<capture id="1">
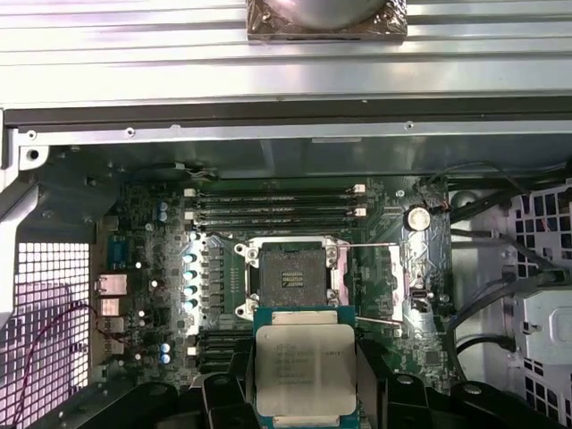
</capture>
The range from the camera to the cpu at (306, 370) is 0.154 m.
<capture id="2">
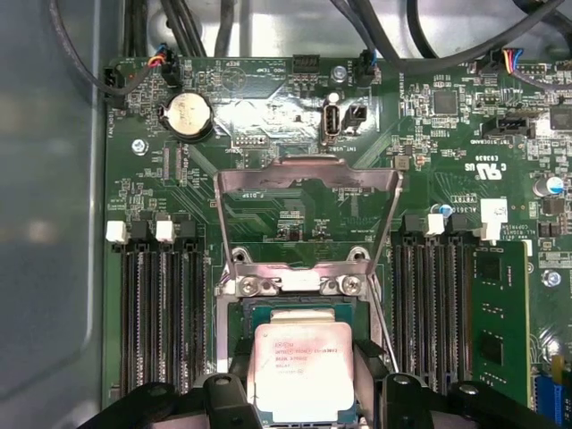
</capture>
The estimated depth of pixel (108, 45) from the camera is 0.170 m.
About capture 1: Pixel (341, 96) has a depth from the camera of 0.344 m.
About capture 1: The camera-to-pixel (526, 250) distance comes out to 0.304 m.
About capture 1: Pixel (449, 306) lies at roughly 0.313 m from the camera.
